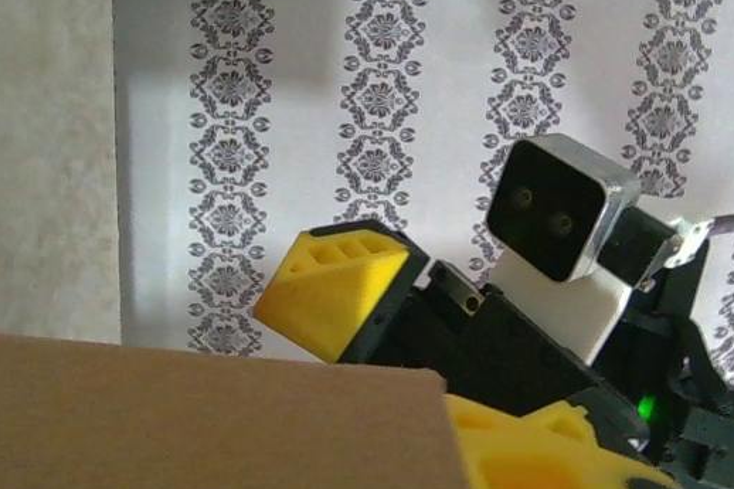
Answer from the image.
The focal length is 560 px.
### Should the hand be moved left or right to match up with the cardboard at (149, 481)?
Left, I think.

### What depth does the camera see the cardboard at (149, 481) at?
Roughly 2.1in.

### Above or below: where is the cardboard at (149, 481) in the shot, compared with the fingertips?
The cardboard at (149, 481) appears below the fingertips in the shot.

